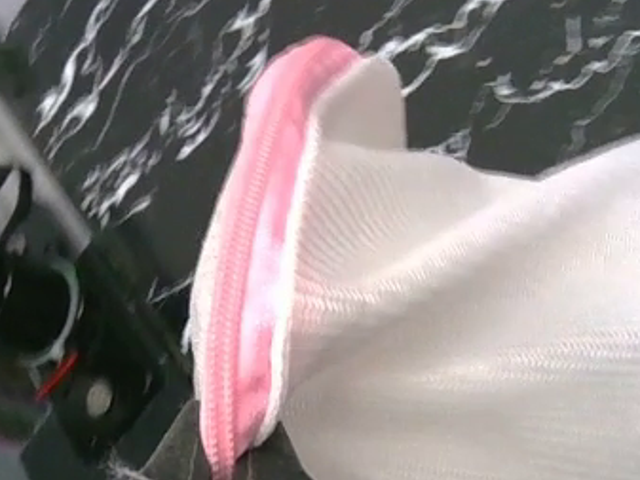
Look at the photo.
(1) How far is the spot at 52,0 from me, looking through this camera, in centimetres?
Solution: 64.9 cm
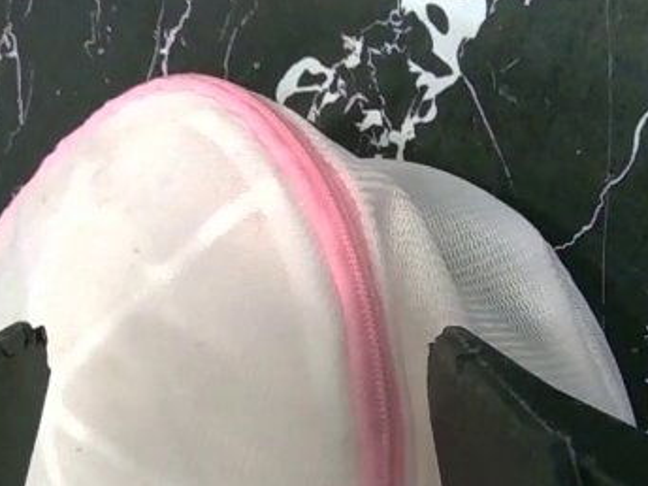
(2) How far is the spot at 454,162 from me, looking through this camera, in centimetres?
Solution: 23.6 cm
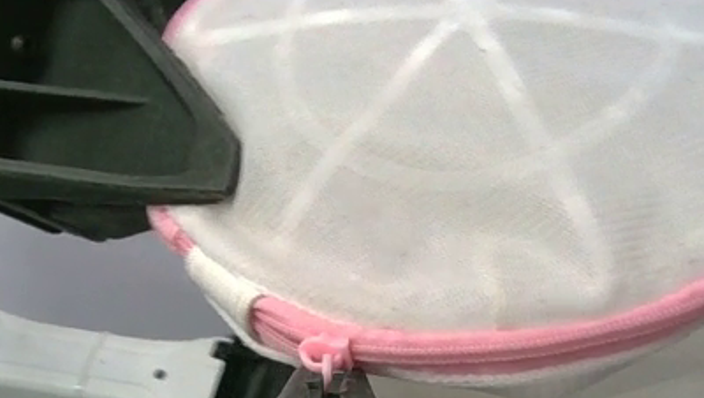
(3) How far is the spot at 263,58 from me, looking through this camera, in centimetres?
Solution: 18.2 cm
